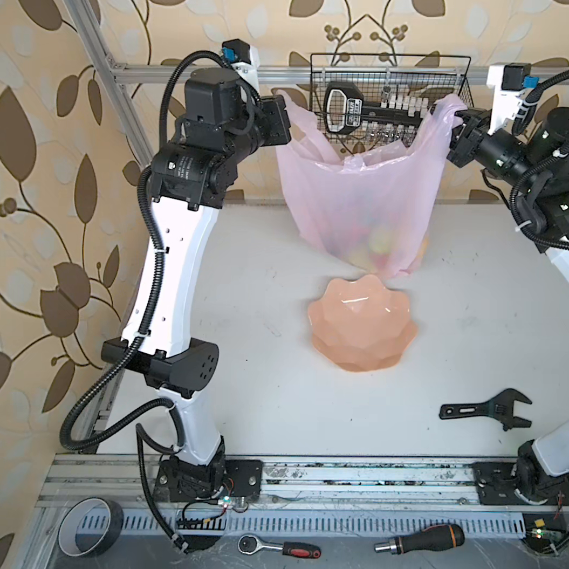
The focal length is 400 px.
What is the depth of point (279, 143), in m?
0.59
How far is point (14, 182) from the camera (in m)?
0.69
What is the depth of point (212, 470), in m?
0.66
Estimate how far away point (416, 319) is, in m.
0.98
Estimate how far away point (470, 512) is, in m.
0.73
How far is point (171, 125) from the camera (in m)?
1.06
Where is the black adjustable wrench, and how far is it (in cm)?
(501, 405), 83.7 cm
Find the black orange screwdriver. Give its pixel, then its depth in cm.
(435, 536), 69.0 cm
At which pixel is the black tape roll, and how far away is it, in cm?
(87, 527), 71.5 cm
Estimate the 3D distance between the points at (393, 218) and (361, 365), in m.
0.33
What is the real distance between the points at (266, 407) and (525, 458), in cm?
56.9
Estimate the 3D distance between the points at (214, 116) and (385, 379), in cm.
65.7
